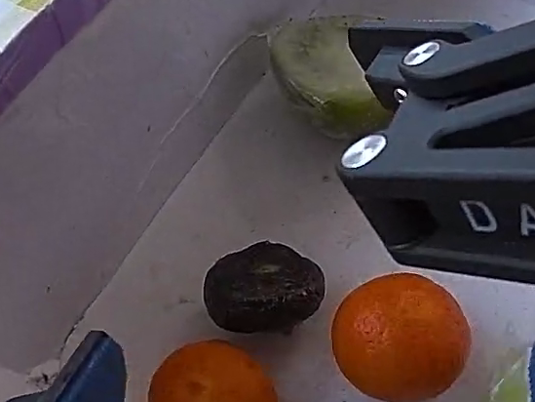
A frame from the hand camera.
[request] Does the dark round fruit at 262,286 measure wider than 8 centimetres across?
A: Yes
B: No
[reply] B
[request] How far back from the lens is the dark round fruit at 262,286?
A: 63.1 centimetres
B: 19.9 centimetres
C: 35.4 centimetres
[reply] B
